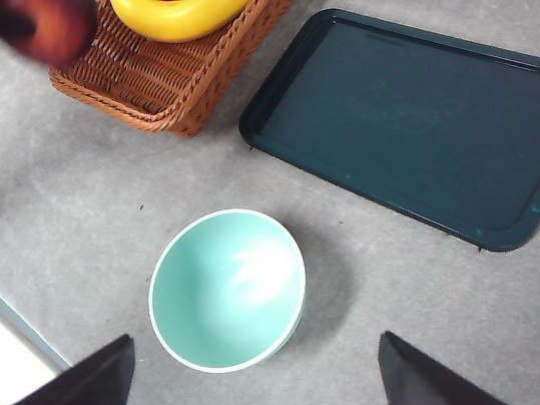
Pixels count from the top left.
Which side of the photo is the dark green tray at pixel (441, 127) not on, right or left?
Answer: Left
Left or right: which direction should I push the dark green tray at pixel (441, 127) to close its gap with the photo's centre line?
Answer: Left
